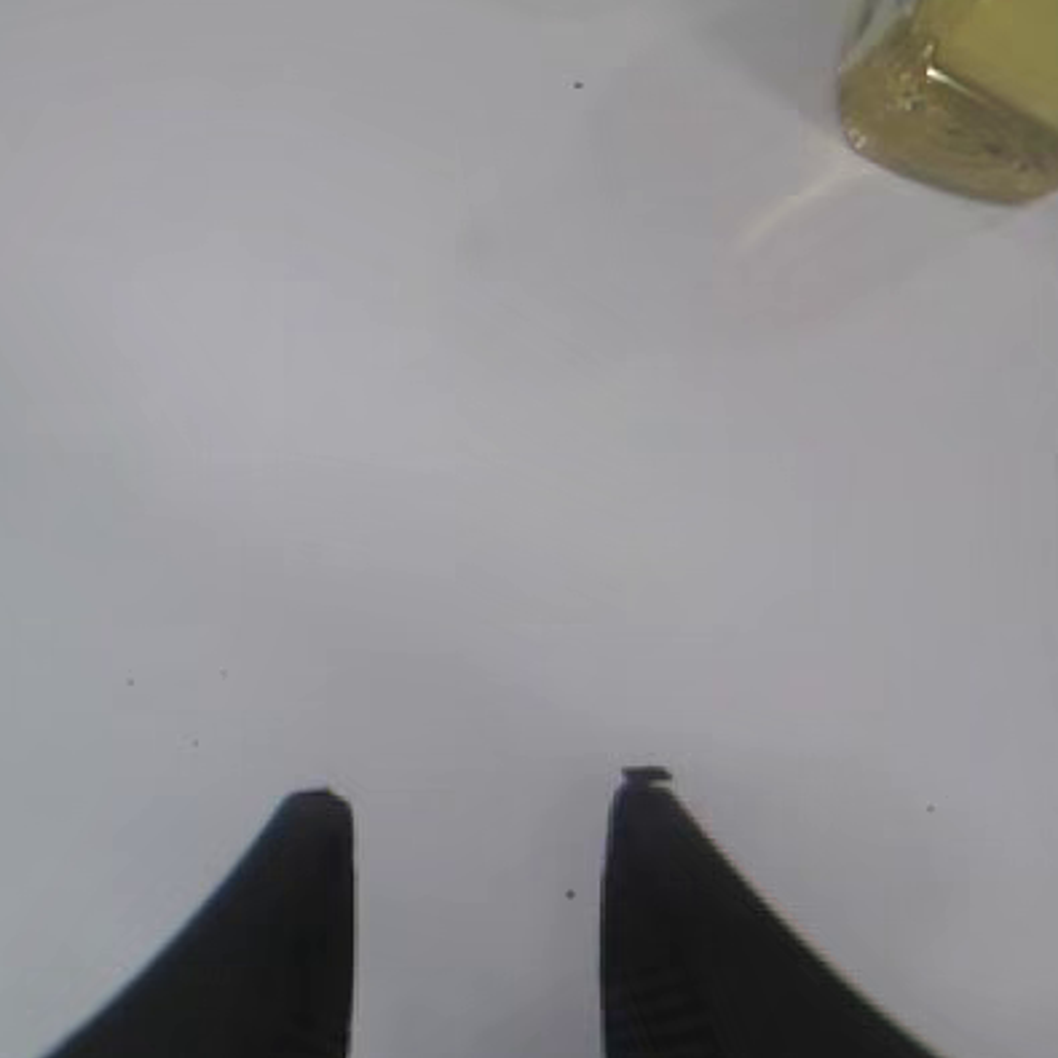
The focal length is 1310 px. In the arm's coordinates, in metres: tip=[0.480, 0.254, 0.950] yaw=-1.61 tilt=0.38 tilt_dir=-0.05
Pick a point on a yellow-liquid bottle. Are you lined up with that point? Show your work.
Yellow-liquid bottle: pixel (1011, 60)
Spot straight below the gripper: (464, 680)
Error right in the image ~ 0.104 m
Error up in the image ~ 0.126 m
Image right, in the arm's axes = (cos(yaw), sin(yaw)) = (cos(-1.61), sin(-1.61)) = (-0.039, -0.999)
Image up, in the arm's axes = (-sin(yaw), cos(yaw)) = (0.999, -0.039)
Move = error right * image right + error up * image up = 0.104 * (-0.039, -0.999) + 0.126 * (0.999, -0.039) = (0.122, -0.109) m
Goal = tip + move = (0.480, 0.254) + (0.122, -0.109) = (0.602, 0.145) m
Length of the move = sqrt(0.122**2 + (-0.109)**2) = 0.164 m
Lined up (within 0.02 m)? 0.164 >= 0.02, so no
